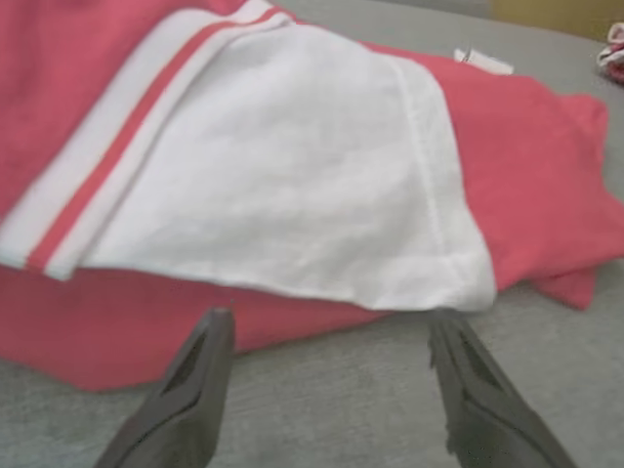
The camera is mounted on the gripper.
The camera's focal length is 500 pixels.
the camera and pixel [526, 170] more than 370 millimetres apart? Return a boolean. false
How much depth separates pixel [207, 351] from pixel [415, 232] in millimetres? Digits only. 64
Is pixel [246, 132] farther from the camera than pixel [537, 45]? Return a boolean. false
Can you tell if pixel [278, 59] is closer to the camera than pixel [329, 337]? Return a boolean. false
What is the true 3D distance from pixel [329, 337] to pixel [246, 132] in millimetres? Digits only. 61
